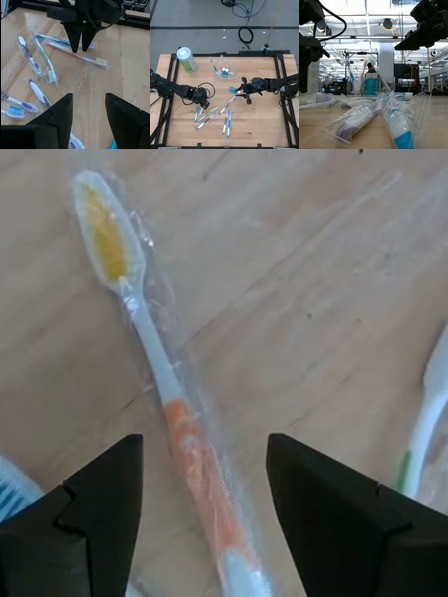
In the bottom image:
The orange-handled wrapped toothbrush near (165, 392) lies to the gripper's left.
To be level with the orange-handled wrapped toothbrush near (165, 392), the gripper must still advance 1.5 cm.
